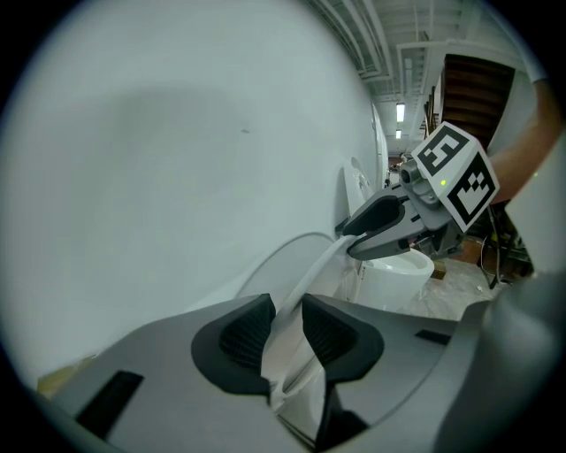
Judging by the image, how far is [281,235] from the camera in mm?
480

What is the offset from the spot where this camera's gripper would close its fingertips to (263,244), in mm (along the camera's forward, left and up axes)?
(311, 80, -2)

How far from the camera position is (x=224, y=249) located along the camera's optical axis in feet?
1.07

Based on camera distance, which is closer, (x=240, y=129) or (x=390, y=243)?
(x=390, y=243)

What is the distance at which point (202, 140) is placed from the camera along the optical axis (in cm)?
24.2

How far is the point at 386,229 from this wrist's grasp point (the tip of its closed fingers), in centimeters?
12.5

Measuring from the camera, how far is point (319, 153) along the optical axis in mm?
603

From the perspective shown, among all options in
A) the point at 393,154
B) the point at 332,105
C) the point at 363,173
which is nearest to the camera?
the point at 332,105

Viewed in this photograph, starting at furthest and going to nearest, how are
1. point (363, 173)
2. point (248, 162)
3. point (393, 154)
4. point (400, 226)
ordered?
point (393, 154)
point (363, 173)
point (248, 162)
point (400, 226)

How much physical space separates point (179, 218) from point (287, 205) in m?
0.34

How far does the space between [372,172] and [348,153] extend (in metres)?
1.37

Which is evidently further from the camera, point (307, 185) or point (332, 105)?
point (332, 105)

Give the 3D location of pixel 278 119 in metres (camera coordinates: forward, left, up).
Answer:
(0.386, 0.026, 0.374)

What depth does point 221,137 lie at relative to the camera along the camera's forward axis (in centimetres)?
27.3

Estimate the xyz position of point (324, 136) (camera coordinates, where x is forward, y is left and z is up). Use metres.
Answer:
(0.616, -0.203, 0.482)

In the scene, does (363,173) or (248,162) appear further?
(363,173)

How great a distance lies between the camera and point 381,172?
2.88 meters

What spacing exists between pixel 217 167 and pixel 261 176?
0.432ft

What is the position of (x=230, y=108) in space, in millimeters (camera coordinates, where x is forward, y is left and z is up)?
(267, 145, 313)

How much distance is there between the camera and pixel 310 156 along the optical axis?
21.66 inches

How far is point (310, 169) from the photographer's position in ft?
1.85

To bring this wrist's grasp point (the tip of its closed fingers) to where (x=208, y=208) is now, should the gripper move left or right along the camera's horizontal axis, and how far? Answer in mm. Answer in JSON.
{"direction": "left", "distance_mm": 188}

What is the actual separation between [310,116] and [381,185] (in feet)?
12.06

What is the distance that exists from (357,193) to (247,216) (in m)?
0.61

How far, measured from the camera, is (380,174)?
2.79 metres

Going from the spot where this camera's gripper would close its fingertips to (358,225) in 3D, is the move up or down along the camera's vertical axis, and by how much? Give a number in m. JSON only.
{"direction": "up", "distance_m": 0.057}

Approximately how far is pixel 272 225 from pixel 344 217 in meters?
0.73
